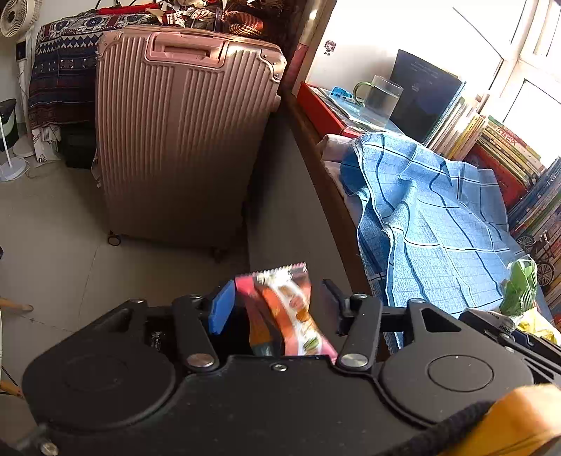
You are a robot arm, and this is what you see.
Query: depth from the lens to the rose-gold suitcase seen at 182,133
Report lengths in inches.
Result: 24.3 in
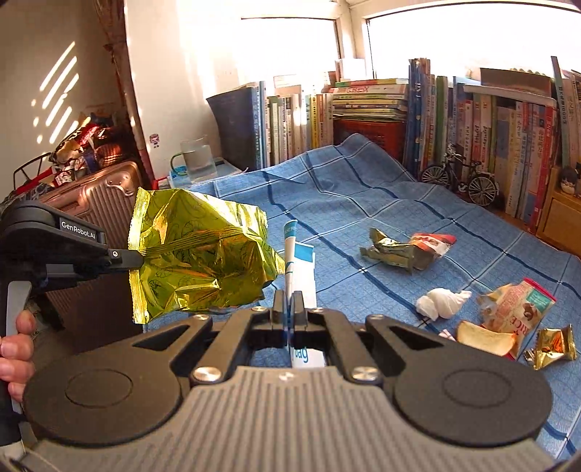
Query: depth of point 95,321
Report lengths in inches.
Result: 29.6 in
